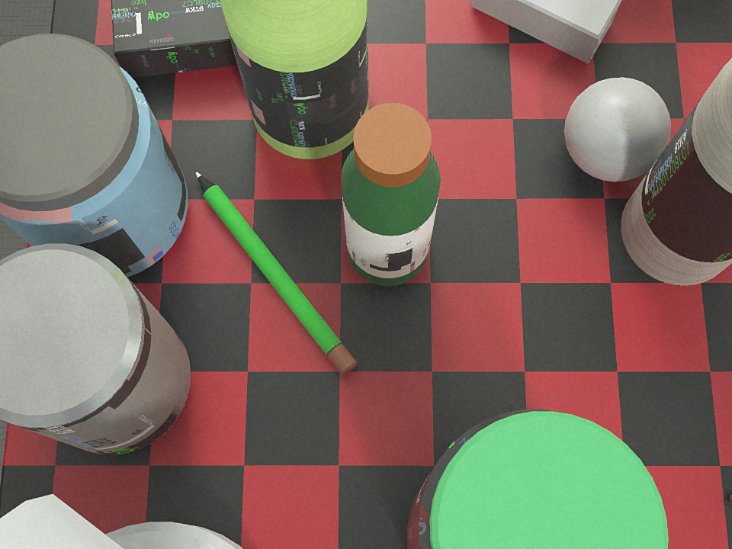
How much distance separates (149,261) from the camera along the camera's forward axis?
0.47 meters

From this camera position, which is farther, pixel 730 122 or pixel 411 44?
pixel 411 44

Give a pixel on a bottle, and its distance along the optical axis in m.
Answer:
(390,194), 0.376 m

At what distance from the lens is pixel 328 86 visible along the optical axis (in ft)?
1.41

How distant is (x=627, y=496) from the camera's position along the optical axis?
0.30m

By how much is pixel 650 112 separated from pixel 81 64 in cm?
26.4

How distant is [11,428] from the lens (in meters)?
0.46

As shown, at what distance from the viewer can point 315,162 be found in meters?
0.50

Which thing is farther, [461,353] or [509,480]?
[461,353]

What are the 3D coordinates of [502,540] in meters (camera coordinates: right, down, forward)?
(0.043, 0.085, 0.299)

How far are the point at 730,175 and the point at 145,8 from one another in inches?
12.16

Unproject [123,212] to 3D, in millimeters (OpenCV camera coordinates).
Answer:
(-107, -27, 414)

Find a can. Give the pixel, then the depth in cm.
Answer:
(85,352), 36.1 cm

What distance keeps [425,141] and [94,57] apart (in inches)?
5.80

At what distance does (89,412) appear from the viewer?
35.8cm

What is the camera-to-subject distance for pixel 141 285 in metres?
0.48

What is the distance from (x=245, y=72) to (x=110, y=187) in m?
0.09

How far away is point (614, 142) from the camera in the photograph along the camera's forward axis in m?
0.45

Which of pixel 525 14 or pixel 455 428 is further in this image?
pixel 525 14
